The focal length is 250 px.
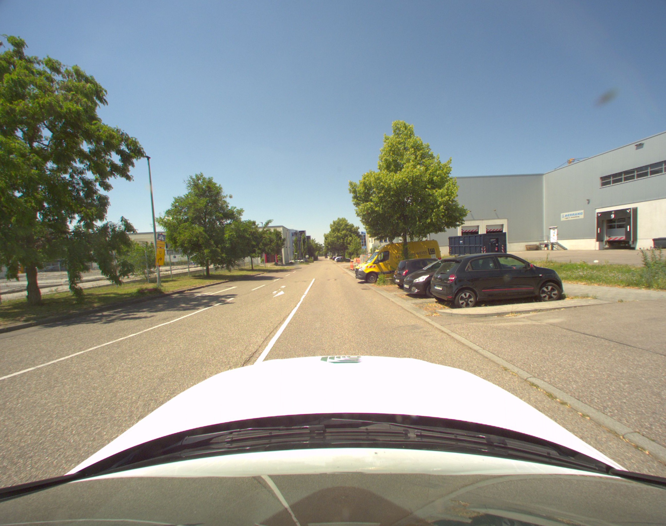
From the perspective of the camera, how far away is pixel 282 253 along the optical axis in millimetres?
62839

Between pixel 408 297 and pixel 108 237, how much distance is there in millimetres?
13139

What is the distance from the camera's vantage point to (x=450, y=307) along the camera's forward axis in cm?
742

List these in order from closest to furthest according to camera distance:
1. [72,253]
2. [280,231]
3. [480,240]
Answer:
[72,253] → [480,240] → [280,231]

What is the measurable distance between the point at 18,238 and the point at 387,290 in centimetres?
1283

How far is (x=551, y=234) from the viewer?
3512 centimetres

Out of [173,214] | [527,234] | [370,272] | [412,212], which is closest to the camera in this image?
[412,212]

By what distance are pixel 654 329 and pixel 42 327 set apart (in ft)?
45.5

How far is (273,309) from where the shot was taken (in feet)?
28.9

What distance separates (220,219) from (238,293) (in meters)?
9.65

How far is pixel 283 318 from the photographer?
7.21 m

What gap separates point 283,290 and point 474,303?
10.3 meters

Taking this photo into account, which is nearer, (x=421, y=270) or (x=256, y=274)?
(x=421, y=270)

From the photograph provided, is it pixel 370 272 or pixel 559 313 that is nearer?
pixel 559 313

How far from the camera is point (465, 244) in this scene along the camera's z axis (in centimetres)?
2805

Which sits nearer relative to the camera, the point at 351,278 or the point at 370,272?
the point at 370,272

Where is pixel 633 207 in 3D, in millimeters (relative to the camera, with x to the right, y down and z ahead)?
(31149, -5631, 26228)

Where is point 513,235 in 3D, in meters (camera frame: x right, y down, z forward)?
(26.22, -3.77, 37.10)

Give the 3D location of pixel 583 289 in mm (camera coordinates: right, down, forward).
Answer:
(7808, 882, 7930)

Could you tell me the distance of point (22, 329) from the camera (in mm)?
6689

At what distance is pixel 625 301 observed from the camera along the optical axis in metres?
6.03

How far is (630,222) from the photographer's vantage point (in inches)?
1049

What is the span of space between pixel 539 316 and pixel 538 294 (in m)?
2.05
